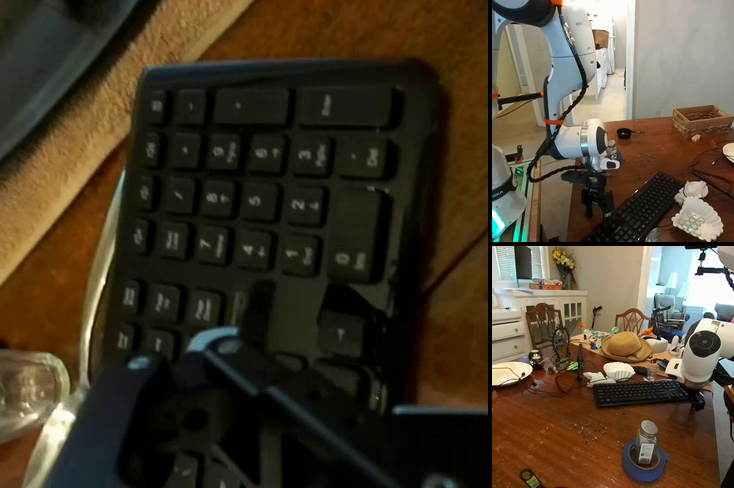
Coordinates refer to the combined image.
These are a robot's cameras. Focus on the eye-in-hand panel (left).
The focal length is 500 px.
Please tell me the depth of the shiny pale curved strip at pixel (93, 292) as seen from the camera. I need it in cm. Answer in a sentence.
The depth of the shiny pale curved strip at pixel (93, 292) is 26.2 centimetres.

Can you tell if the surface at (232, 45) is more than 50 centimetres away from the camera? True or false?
false

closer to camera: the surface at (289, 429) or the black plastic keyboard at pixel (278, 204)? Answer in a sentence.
In this photo, of the surface at (289, 429) and the black plastic keyboard at pixel (278, 204), the one closer to the camera is the surface at (289, 429).

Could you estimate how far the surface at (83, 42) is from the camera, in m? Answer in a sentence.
The surface at (83, 42) appears at a camera distance of 0.257 metres.

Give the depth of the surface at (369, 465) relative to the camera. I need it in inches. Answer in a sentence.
Measured from the camera, the surface at (369, 465) is 2.8 inches away.

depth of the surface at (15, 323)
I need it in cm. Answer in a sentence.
The surface at (15, 323) has a depth from the camera of 29.5 centimetres.

